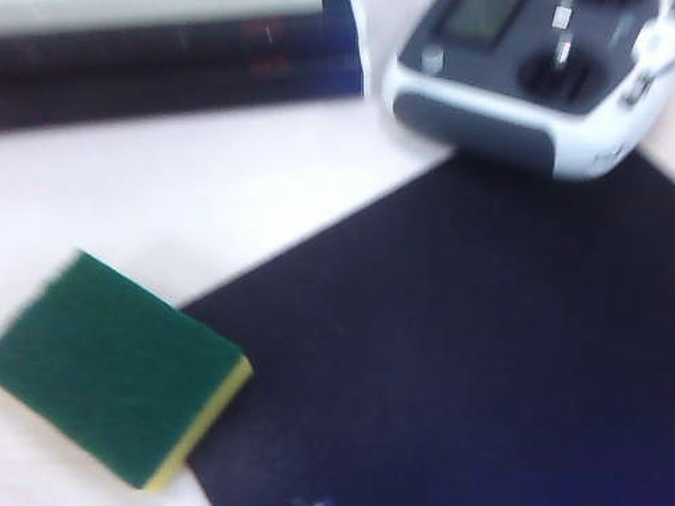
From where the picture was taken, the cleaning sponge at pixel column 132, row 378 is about 27.7 cm away.
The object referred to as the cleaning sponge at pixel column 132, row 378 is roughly 10.1 cm long.
